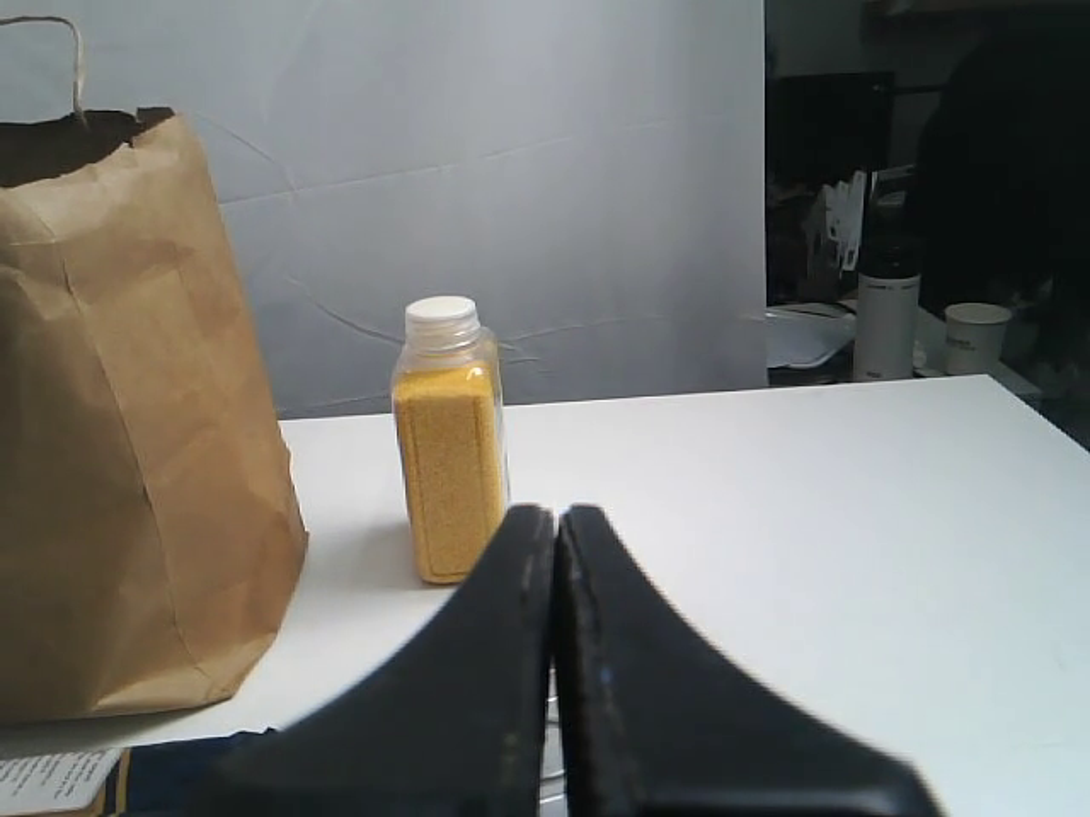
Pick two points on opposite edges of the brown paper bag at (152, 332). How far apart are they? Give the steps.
Physical span ~ 29.6 cm
Edges: (152, 111), (152, 708)
Span in pixels = 708 - 111 = 597 px
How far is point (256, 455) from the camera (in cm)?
43.1
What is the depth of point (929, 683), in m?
0.40
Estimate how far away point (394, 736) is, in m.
0.06
